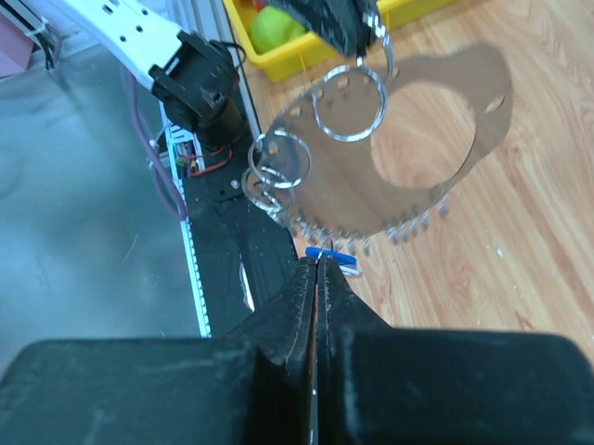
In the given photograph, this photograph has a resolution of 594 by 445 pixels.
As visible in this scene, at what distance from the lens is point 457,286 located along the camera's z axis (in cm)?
41.4

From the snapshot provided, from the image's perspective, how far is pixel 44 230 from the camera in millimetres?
558

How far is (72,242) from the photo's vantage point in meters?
0.541

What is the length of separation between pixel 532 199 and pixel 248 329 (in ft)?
1.431

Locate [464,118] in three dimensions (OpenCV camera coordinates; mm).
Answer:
(204, -127, 472)

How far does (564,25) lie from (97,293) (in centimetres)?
67.7

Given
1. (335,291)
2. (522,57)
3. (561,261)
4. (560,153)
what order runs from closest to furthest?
1. (335,291)
2. (561,261)
3. (560,153)
4. (522,57)

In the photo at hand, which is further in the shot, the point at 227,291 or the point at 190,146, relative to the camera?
the point at 190,146

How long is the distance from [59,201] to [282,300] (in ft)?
1.876

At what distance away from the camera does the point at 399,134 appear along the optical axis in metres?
0.485

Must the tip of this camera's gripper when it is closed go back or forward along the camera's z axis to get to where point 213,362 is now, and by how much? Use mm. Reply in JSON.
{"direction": "back", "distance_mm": 116}

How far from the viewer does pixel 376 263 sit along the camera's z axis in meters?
0.442

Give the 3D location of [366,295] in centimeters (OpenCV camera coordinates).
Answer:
(7.6, 8.0, 43.4)

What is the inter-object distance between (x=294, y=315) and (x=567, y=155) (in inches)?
18.35

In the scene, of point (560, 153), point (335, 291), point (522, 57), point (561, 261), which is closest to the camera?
point (335, 291)

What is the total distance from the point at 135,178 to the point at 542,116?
1.709ft

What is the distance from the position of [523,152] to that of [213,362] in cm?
49.8

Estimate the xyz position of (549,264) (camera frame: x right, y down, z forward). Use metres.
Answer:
(0.263, 0.044, 0.399)

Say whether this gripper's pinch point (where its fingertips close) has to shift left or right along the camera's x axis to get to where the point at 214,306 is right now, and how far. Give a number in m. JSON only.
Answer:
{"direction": "left", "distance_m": 0.095}

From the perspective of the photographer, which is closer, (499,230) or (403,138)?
(499,230)

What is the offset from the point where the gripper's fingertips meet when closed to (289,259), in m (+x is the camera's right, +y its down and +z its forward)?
(-0.010, 0.025, 0.315)

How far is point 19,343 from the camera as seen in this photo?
1.673 feet

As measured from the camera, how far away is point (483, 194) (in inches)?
17.28

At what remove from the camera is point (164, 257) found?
500 millimetres

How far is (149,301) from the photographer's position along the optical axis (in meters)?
0.486

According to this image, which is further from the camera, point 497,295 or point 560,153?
point 560,153

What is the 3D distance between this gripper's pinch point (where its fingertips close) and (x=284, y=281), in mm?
313
